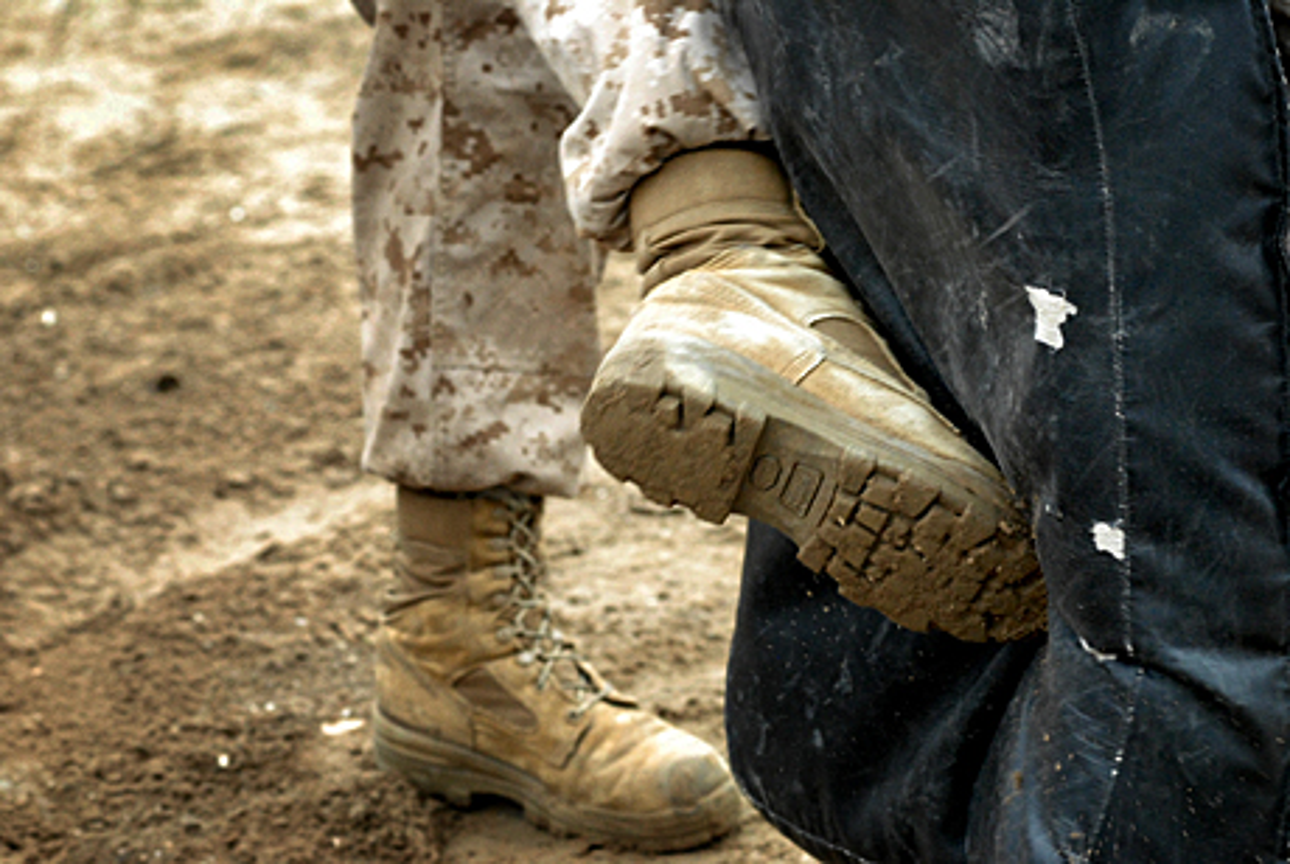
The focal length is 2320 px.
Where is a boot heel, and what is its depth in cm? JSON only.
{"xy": [671, 433], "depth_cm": 129.0}
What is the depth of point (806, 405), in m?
1.297
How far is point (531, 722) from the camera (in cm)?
182.5
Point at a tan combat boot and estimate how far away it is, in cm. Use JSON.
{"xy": [797, 413], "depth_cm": 129.5}
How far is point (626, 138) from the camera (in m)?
1.376
